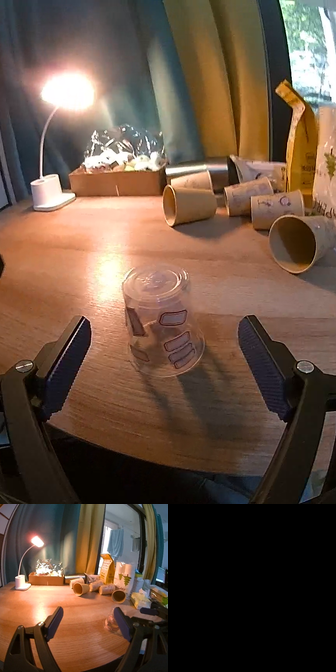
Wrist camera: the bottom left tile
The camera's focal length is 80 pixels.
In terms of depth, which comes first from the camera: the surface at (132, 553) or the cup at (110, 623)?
Closer: the cup at (110, 623)

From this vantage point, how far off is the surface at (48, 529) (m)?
I'd estimate 0.446 m.

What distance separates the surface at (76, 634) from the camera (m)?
I'd say 0.191 m.

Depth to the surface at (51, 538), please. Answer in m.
It's 0.497 m away.

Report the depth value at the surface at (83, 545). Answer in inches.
Roughly 21.0 in from the viewpoint.

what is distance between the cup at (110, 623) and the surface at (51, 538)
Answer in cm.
Around 66.2 cm, point to point.

